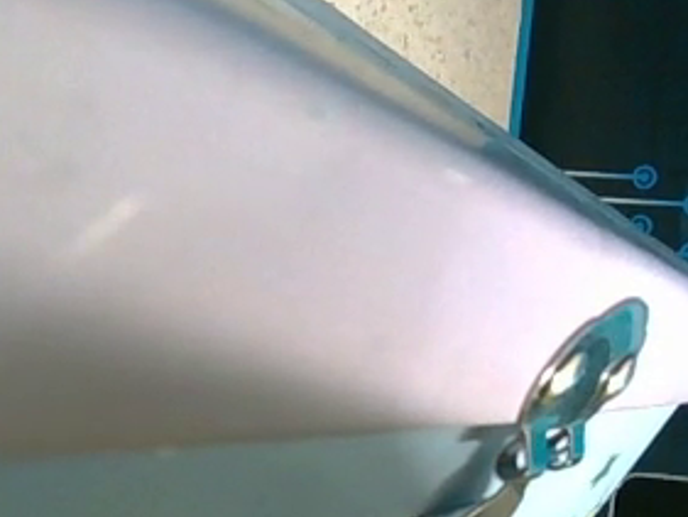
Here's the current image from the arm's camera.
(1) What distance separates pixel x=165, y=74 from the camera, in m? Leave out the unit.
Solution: 0.045
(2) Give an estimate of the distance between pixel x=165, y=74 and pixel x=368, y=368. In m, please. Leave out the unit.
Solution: 0.026
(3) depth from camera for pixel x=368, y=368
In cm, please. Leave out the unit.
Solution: 6.4
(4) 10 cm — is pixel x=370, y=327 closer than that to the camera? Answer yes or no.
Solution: yes
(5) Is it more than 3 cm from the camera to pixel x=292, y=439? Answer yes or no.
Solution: yes
